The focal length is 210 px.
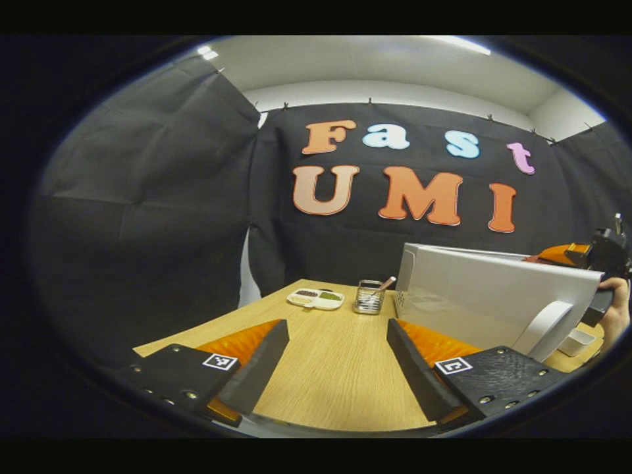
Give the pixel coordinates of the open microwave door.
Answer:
(494,299)

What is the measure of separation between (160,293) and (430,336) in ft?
2.887

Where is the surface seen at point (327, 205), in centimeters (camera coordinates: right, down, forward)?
(5.1, -16.6, 95.1)

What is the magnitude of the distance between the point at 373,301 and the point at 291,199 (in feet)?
2.263

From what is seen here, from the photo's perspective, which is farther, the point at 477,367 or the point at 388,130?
the point at 388,130

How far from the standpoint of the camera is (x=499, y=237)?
0.675m

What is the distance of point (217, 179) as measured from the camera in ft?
2.947

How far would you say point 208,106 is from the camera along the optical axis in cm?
71.6

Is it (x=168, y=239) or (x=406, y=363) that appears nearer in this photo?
(x=406, y=363)

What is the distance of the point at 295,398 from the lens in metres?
0.200

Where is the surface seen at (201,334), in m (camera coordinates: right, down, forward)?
(-0.226, 0.209, 0.322)

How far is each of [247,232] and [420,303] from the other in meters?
0.995

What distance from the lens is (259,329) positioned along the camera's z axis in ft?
0.446

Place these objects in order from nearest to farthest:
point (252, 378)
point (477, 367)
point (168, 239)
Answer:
point (477, 367), point (252, 378), point (168, 239)

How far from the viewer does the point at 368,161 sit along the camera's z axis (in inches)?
35.46

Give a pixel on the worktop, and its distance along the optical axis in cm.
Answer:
(336,368), 28.4 cm

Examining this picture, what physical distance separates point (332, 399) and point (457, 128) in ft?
4.079

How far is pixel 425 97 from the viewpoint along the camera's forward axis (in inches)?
33.92

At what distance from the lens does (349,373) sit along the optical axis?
0.888 feet
